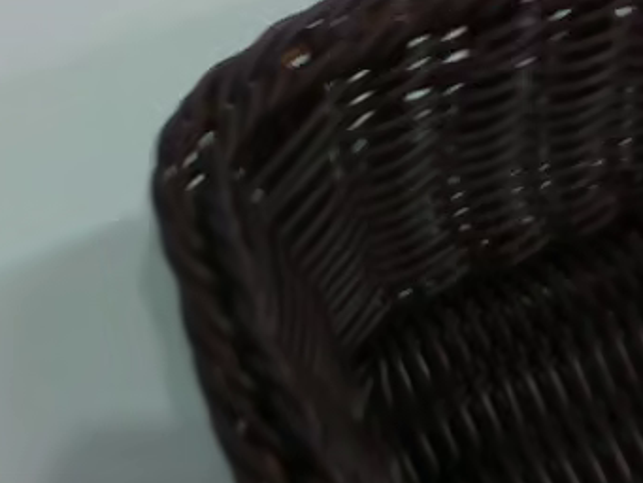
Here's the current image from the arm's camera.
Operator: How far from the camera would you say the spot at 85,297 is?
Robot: 32.1 centimeters or so.
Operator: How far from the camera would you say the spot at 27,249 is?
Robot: 33.0 centimeters or so.
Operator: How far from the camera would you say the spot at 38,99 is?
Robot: 35.9 centimeters or so.
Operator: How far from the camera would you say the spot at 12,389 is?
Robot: 30.7 centimeters or so.
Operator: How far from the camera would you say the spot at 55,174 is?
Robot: 34.3 centimeters or so.
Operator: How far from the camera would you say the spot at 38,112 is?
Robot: 35.5 centimeters or so.
